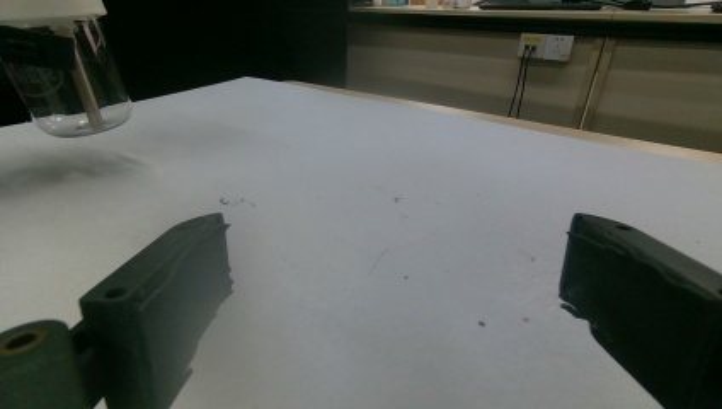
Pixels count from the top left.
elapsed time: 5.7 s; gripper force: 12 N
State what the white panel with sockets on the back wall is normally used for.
It is used to supply electricity to devices plugged into it.

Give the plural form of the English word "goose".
Geese

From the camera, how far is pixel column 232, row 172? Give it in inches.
Approx. 12.9 inches

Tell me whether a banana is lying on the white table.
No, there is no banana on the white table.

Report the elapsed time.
5.7 s

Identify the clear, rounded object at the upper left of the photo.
It is a transparent container, like a jar, with a whitish top.

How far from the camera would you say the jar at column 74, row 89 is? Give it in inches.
Approx. 11.0 inches

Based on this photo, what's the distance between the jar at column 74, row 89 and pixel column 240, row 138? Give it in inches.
Approx. 6.0 inches

